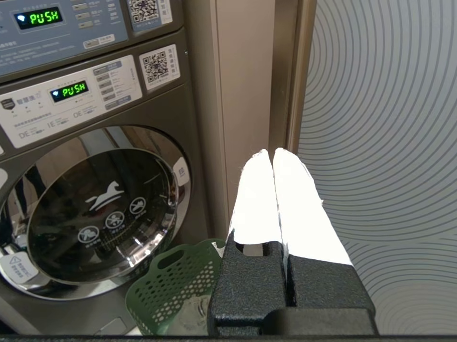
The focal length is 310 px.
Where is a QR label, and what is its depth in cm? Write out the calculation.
Position in the image: (159, 61)
Opposite edges: (155, 50), (166, 83)
Size in the image = √((166 − 155)² + (83 − 50)²) = 35 px
Physical size ≈ 7.8 cm
Distance = focal length × physical size ÷ size in the image = 310 × 7.8 ÷ 35 = 69.1 cm
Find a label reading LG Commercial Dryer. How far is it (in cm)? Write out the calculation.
Position in the image: (36, 110)
Opposite edges: (0, 124), (138, 81)
Size in the image = √((138 − 0)² + (124 − 81)²) = 145 px
Physical size ≈ 27.4 cm
Distance = focal length × physical size ÷ size in the image = 310 × 27.4 ÷ 145 = 58.6 cm
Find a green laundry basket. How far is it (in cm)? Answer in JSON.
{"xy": [180, 278], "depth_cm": 109.0}
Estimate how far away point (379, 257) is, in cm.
63.5
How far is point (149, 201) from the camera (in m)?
0.915
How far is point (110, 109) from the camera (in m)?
0.687
